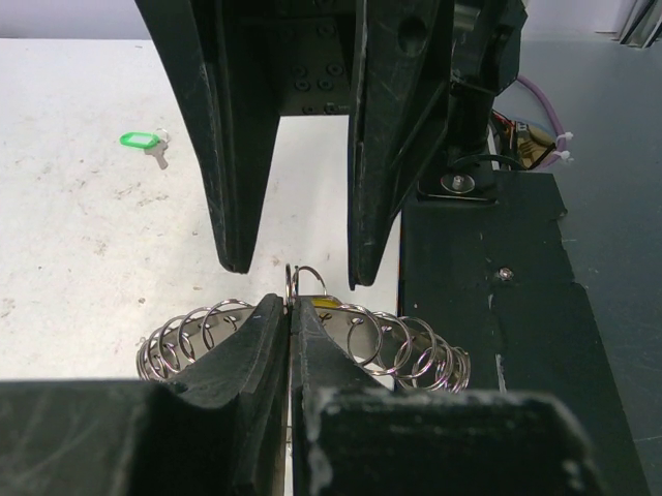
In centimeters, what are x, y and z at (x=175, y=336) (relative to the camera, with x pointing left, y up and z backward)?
(5.8, -3.3, -16.3)

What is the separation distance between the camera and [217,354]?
9.1cm

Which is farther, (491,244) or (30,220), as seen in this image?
(30,220)

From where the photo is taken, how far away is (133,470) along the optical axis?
3.1 cm

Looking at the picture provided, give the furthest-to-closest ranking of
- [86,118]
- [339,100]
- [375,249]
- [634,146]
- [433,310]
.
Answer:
[86,118] → [634,146] → [433,310] → [339,100] → [375,249]

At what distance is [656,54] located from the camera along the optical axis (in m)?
0.607

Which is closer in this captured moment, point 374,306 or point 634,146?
point 374,306

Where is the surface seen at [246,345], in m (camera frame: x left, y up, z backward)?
(0.019, -0.021, -0.097)

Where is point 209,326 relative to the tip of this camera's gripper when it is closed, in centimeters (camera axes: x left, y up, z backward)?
(2.9, -0.9, -0.6)

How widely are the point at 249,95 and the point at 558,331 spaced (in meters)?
0.267

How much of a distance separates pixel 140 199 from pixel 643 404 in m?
0.423

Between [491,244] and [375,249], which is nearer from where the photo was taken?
[375,249]

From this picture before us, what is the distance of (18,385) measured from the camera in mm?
32

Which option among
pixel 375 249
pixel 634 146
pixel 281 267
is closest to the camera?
pixel 375 249

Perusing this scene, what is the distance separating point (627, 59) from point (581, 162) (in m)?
0.261

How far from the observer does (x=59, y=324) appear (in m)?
0.321

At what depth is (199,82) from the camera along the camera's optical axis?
143mm

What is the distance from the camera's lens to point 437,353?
6.65 inches

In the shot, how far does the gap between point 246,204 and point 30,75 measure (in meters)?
0.632

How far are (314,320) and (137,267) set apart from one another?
0.291 m

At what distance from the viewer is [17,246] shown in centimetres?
37.8

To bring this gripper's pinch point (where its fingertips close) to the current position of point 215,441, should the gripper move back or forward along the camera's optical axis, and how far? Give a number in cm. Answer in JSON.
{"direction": "back", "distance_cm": 10.2}

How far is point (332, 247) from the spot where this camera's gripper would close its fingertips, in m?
0.227

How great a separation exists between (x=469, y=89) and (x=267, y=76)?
0.267 m

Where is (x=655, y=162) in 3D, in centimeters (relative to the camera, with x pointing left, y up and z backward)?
(-31.2, 8.2, -44.8)

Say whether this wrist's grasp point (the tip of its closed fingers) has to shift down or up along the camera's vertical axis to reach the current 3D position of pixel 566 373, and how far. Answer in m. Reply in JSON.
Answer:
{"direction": "down", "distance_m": 0.062}

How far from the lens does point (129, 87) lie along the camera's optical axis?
57.6 cm
